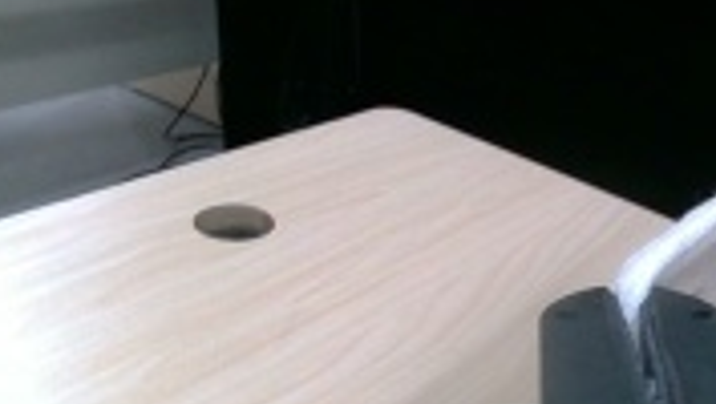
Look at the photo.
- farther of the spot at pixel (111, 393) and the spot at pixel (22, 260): spot at pixel (22, 260)
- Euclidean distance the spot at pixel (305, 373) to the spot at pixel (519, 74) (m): 0.956
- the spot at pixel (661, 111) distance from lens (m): 1.202
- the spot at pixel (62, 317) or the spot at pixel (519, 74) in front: spot at pixel (62, 317)
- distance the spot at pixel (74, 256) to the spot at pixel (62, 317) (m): 0.062
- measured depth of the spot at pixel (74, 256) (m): 0.544
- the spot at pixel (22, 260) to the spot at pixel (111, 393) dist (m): 0.134
